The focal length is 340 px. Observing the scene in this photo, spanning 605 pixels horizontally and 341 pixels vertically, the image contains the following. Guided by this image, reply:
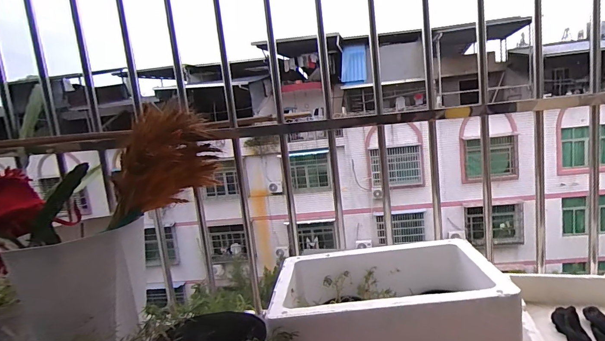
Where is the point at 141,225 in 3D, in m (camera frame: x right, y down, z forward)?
(-0.356, 0.125, 0.808)

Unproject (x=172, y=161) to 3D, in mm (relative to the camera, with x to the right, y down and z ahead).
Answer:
(-251, -17, 700)

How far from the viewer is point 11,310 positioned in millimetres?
845

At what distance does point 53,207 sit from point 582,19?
3.821 feet

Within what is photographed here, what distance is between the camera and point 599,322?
0.60m

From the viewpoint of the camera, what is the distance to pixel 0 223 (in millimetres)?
716

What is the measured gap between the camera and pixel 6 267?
2.432 feet

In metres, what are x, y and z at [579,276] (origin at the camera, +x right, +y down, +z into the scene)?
(0.616, 0.236, 0.704)

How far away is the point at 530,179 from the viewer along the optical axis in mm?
740

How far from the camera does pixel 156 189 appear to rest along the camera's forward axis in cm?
71.6

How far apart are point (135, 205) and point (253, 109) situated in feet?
1.14

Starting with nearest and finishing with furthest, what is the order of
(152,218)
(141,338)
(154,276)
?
1. (141,338)
2. (152,218)
3. (154,276)

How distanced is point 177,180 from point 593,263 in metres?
0.94

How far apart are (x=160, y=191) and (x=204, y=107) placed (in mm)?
219

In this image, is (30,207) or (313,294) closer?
(313,294)

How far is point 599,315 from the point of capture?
611 millimetres

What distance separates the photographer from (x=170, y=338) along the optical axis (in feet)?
1.81

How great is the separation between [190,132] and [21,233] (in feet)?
1.24

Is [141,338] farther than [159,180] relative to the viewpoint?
No

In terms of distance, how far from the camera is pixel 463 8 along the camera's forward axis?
2.349ft

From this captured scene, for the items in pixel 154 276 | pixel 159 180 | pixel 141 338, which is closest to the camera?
pixel 141 338

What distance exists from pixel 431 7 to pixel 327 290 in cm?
63.9

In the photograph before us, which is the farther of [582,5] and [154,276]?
[154,276]
